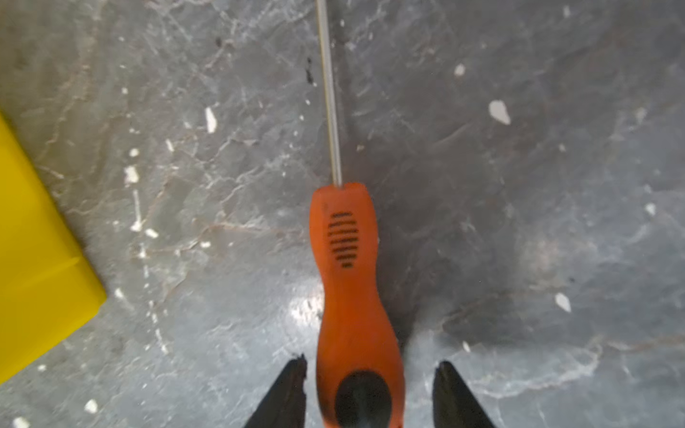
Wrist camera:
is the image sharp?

No, it's a bit soft and blurry overall.

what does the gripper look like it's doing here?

It looks like it's lining up to pick up a screwdriver by its handle.

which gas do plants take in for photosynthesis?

Carbon dioxide

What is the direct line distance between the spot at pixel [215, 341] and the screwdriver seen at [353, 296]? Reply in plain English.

Roughly 7.0 cm in a straight line.

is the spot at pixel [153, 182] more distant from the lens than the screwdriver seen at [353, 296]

Yes

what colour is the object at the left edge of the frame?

It's bright yellow.

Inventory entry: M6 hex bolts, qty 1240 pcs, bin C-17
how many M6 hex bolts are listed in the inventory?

1240 pcs

